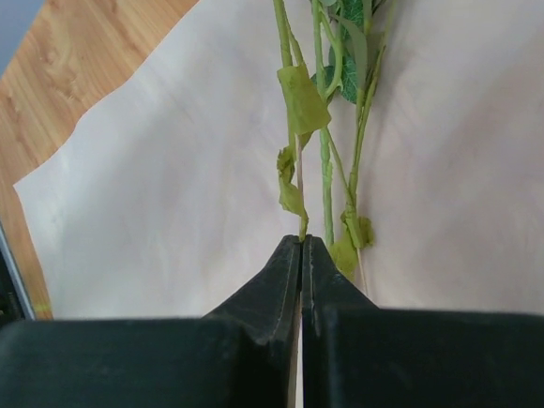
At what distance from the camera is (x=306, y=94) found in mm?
131

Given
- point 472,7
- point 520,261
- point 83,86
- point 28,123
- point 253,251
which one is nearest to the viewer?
point 520,261

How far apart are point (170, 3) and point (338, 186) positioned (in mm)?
226

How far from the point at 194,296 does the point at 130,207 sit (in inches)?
3.87

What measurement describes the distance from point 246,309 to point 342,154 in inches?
6.76

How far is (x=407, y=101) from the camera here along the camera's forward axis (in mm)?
219

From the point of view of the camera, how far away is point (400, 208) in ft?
0.710

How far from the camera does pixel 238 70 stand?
11.37 inches

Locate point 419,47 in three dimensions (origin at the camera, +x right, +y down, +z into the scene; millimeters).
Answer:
(83, -88, 218)

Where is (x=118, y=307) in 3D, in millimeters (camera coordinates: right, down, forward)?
(-122, 83, 333)

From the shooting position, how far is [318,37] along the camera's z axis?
23.0cm

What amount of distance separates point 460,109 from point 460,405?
0.671 ft

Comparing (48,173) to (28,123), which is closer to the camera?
(48,173)

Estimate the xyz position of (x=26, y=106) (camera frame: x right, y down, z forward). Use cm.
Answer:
(-26.2, -10.5, 44.6)

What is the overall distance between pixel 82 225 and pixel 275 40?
23.5 centimetres

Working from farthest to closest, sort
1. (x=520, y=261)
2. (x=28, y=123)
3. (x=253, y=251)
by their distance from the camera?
(x=28, y=123)
(x=253, y=251)
(x=520, y=261)

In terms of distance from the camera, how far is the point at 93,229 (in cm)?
36.1

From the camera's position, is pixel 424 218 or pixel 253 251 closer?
pixel 424 218

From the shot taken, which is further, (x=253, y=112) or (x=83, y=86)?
(x=83, y=86)

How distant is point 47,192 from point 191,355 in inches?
16.94

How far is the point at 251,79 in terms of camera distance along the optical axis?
282 mm

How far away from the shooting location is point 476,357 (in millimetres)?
31

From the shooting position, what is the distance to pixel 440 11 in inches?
8.38
